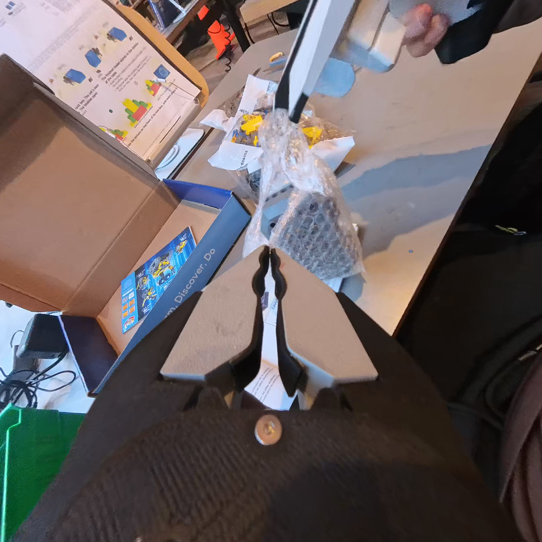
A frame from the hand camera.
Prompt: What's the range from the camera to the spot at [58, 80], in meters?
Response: 0.438 meters

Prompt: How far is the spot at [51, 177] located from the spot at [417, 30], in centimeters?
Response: 54.1 centimeters

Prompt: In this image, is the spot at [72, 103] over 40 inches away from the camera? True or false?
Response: false

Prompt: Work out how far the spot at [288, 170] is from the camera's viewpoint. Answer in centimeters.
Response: 15.2 centimeters

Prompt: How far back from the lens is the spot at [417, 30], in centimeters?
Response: 15.7 centimeters

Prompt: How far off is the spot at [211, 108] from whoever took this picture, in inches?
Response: 26.4 inches

